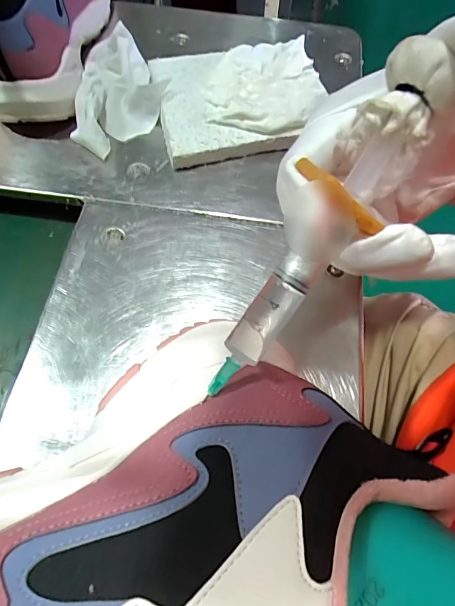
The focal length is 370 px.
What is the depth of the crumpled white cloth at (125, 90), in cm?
35.4
